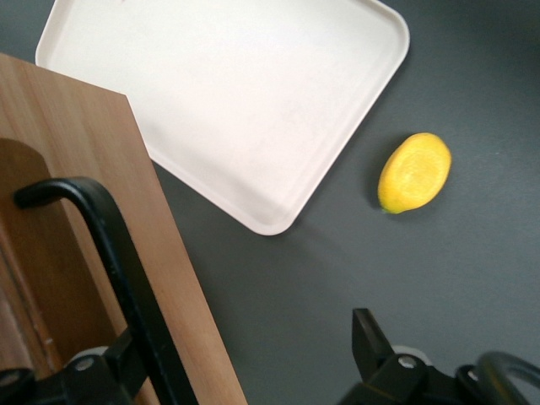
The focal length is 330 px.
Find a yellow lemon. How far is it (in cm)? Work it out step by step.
Location: (417, 169)
Endpoints: (382, 206), (444, 143)
Size in the image = √((444 − 382)² + (206 − 143)²) = 88 px
Actual size ≈ 8.3 cm
Depth = focal length × actual size ÷ size in the image = 330 × 8.3 ÷ 88 = 31.1 cm
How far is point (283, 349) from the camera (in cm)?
40.4
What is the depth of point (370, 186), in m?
0.355
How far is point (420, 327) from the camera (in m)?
0.367
